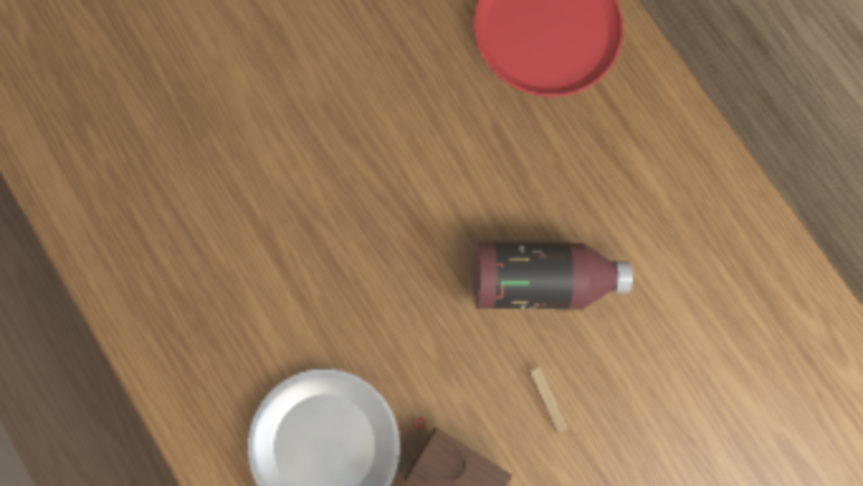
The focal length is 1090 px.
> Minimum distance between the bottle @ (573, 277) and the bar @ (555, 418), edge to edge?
55 millimeters
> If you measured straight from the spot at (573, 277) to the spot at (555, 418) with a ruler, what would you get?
138 millimeters
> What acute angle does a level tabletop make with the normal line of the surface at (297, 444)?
90°
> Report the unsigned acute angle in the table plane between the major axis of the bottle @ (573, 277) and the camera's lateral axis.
0°
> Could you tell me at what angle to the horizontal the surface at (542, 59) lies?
0°
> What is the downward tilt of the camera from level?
80°
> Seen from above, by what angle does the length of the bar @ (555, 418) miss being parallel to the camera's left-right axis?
66°
